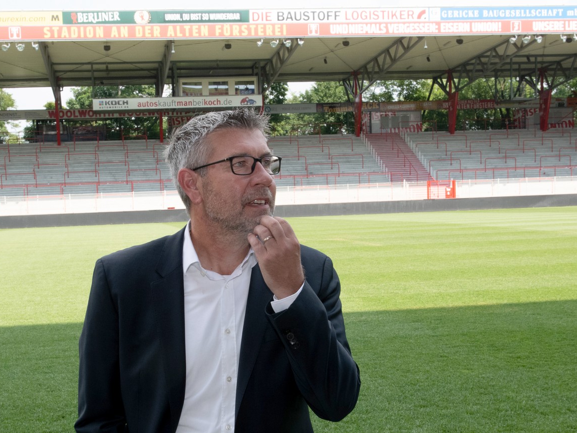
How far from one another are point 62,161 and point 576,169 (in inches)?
1163

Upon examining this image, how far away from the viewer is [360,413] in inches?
153

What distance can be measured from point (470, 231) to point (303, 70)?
80.9 feet

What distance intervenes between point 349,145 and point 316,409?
37.8 meters

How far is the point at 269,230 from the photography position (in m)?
1.91

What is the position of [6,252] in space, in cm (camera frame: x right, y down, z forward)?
(-658, 85, 1417)

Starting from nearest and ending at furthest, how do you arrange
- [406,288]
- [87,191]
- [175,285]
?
[175,285], [406,288], [87,191]

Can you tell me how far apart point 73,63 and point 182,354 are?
116ft

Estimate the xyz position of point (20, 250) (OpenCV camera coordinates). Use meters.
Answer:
(-6.40, 0.82, 14.56)

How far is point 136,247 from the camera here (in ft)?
7.28

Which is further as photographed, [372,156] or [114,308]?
[372,156]

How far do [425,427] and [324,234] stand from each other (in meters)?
13.0

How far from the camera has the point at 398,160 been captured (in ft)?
125

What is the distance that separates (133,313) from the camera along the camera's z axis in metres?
2.08

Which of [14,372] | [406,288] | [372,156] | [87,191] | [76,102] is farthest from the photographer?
[76,102]

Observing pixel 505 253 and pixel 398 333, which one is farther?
pixel 505 253

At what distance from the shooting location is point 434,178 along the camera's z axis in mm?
35545

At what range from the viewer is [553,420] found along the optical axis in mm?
3685

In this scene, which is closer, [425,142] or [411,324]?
[411,324]

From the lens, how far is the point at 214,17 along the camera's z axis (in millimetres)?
27057

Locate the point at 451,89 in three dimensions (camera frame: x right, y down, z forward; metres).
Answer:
(10.60, -8.23, 40.25)

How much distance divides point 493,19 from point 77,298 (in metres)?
25.9

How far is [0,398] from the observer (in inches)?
169
